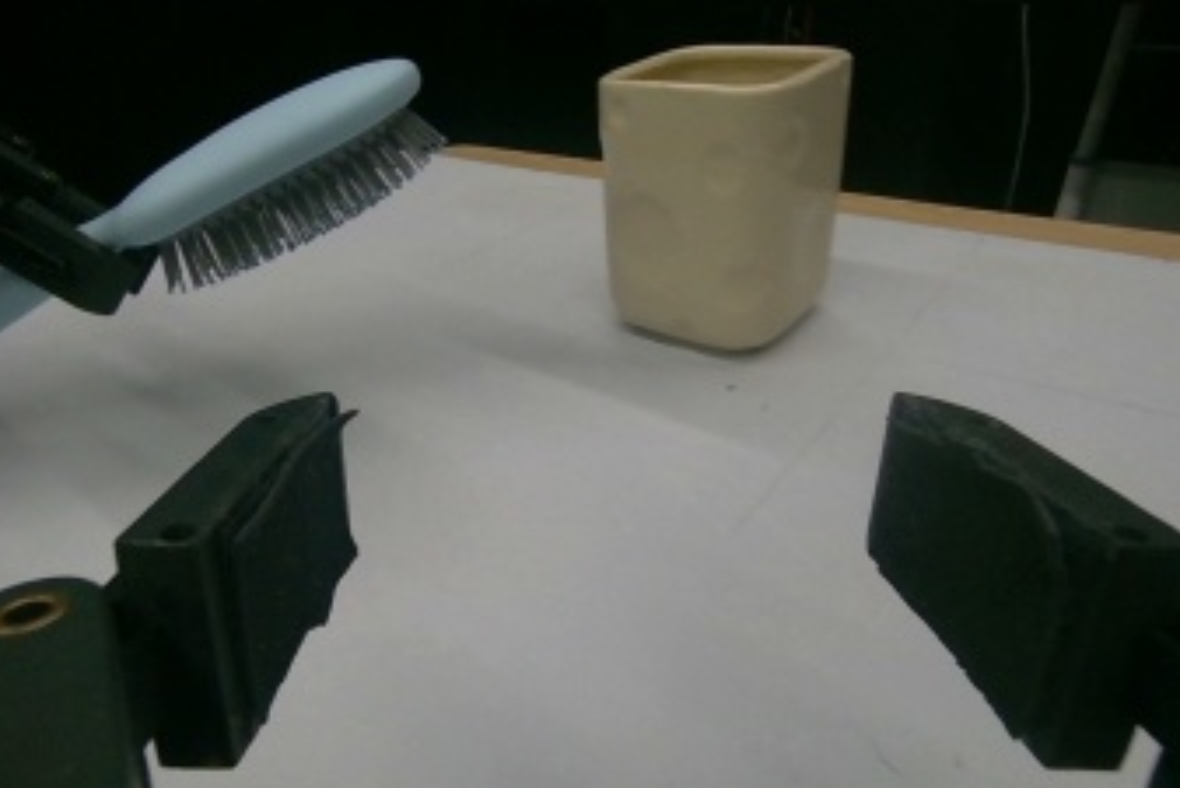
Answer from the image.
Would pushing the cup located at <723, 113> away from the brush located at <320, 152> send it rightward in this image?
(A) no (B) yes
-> B
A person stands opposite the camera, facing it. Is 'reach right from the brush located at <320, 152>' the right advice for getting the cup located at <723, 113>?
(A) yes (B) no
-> B
